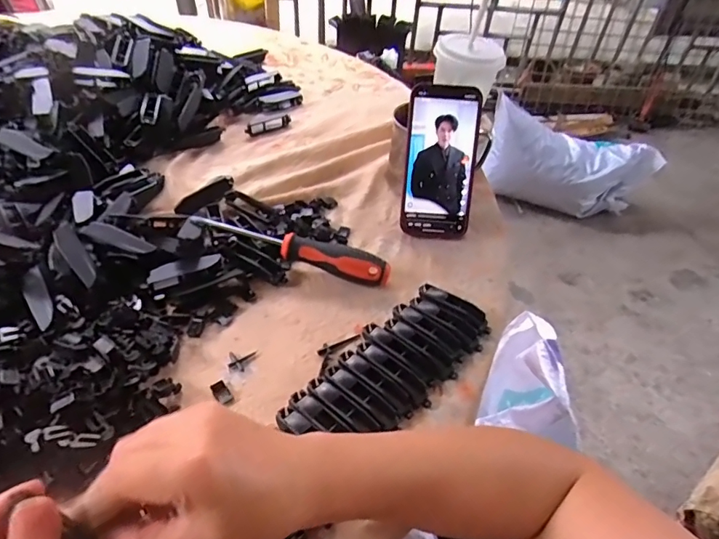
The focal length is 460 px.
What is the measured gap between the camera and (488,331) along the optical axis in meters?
0.435

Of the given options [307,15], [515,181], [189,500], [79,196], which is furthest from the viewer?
[307,15]

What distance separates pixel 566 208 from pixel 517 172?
0.706 feet

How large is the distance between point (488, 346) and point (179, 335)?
279 mm

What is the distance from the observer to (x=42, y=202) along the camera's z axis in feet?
1.482

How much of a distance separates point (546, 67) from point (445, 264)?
128.9cm

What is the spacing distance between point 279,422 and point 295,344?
8.0 cm

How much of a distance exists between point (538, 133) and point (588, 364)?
67.4 cm

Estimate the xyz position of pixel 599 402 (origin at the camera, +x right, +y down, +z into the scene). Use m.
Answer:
(0.649, 0.361, 1.246)

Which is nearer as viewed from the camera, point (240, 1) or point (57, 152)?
point (57, 152)

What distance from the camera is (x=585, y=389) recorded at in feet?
4.150

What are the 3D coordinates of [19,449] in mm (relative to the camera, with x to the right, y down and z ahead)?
(-231, 122, 312)

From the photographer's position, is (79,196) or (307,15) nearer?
(79,196)

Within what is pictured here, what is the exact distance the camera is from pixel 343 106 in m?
0.694

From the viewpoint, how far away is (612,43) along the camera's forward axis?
4.211 feet

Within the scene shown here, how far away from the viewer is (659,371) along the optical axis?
1314mm

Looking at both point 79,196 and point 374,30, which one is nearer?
point 79,196

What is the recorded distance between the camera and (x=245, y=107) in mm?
653

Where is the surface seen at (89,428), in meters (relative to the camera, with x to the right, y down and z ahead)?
(-0.191, 0.112, 0.325)

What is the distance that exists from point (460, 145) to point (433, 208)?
71 mm

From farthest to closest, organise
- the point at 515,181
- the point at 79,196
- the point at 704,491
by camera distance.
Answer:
the point at 515,181, the point at 704,491, the point at 79,196

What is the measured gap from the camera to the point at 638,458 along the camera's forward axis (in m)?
1.157

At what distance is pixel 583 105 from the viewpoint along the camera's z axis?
1490 millimetres
